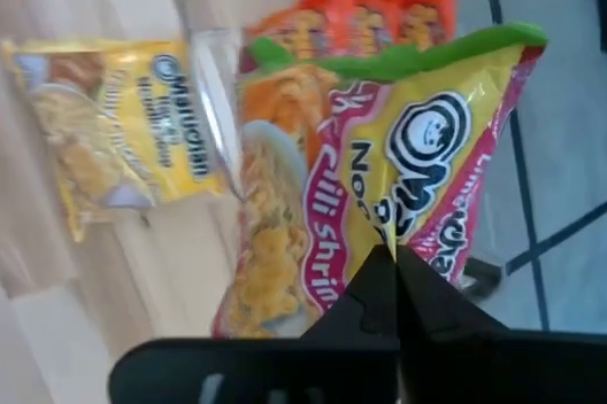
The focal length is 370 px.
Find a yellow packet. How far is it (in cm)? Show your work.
Location: (108, 90)
Edges: (91, 42), (148, 207)
Size in the image = √((148 - 91)² + (207 - 42)²) = 175 px
True size ≈ 12.5 cm
Distance = focal length × true size / size in the image = 370 × 12.5 / 175 = 26.4 cm
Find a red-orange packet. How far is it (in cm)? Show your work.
Location: (428, 21)
Edges: (402, 20), (454, 20)
Size in the image = 454 - 402 = 52 px
True size ≈ 4.8 cm
Distance = focal length × true size / size in the image = 370 × 4.8 / 52 = 34.2 cm
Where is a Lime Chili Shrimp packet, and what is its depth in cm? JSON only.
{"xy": [371, 130], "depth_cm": 10.9}
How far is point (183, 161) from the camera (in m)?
0.29
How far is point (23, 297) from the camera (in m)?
0.28
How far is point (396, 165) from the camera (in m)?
0.10
